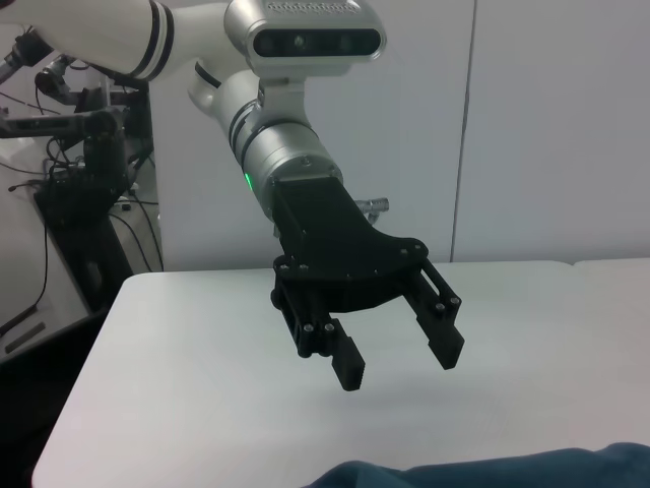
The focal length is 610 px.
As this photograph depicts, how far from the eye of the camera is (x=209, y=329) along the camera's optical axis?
65.9 centimetres

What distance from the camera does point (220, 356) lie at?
1.993 ft

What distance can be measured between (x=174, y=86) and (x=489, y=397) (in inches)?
20.25

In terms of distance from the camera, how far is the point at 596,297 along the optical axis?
738 mm

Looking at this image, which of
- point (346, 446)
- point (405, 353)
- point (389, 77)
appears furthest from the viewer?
point (389, 77)

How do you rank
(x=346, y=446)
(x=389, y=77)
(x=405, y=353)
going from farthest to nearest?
(x=389, y=77) > (x=405, y=353) > (x=346, y=446)

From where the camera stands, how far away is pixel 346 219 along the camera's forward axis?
0.372 metres

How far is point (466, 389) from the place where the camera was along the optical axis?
0.541m

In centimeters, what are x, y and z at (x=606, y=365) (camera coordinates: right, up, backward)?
(25.9, -11.3, -58.4)

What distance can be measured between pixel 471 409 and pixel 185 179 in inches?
18.59

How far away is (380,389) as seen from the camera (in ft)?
1.778

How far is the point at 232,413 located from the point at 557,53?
0.591 meters

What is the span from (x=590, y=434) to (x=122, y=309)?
496 millimetres

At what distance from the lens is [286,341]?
2.084ft

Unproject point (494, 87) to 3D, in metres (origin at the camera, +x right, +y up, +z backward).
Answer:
(0.206, 0.199, -0.785)

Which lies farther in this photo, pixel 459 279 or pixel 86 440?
pixel 459 279

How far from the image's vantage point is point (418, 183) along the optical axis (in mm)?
819

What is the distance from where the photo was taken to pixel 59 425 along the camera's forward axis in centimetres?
50.2

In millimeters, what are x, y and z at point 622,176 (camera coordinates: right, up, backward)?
(398, 94, -850)

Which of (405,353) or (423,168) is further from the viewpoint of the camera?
(423,168)

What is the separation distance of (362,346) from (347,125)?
0.300 metres

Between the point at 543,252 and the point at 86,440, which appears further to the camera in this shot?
the point at 543,252

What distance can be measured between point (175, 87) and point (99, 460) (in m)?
0.460
